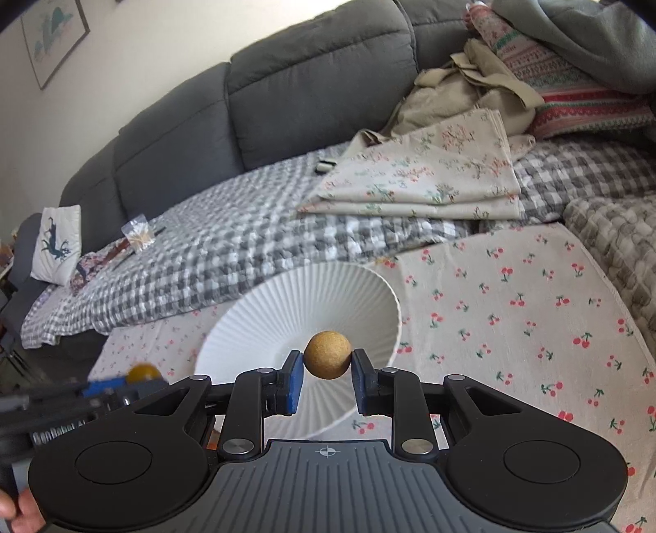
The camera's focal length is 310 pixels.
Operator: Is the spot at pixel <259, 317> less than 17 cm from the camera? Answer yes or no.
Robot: No
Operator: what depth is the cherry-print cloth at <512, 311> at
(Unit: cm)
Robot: 24.2 cm
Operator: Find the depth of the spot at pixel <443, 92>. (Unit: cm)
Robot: 49.1 cm
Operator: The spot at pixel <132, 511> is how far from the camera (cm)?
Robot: 3.2 cm
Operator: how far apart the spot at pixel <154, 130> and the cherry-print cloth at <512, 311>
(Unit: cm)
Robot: 117.7 cm
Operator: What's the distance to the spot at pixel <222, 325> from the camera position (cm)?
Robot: 33.9 cm
